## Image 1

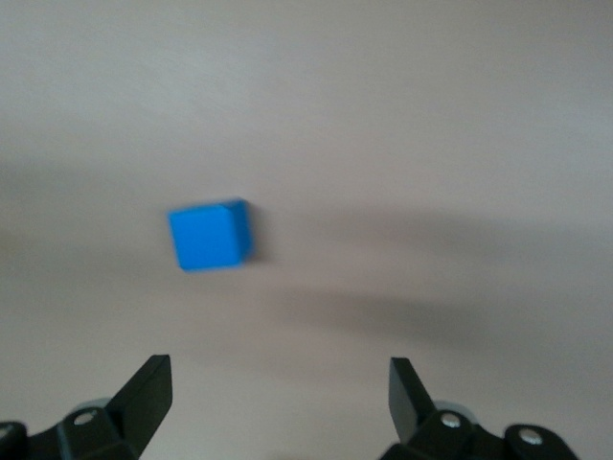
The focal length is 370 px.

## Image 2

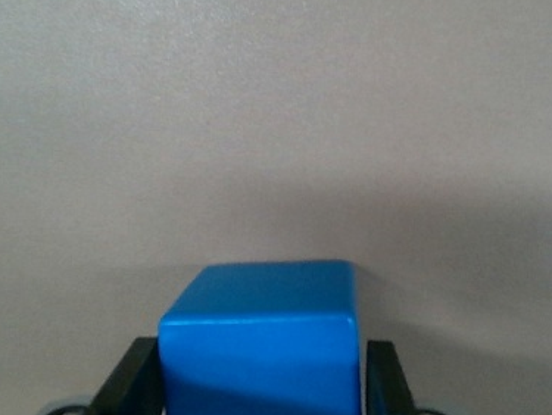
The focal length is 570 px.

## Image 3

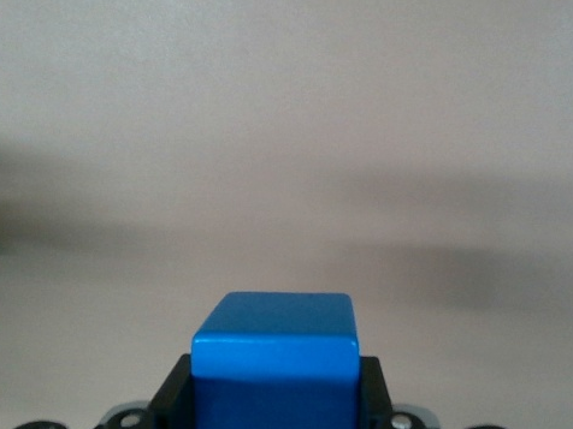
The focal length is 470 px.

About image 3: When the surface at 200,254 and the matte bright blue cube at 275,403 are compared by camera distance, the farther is the surface at 200,254.
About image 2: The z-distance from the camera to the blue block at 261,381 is 14.3 centimeters.
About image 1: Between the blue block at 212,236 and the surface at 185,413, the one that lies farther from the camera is the surface at 185,413.
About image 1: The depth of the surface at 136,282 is 35.4 centimeters.
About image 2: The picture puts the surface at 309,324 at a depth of 13.9 centimeters.
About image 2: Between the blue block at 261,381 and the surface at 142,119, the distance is 9.3 centimeters.
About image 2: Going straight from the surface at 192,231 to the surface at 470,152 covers 9.4 centimeters.
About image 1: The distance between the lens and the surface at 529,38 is 28.1 centimeters.
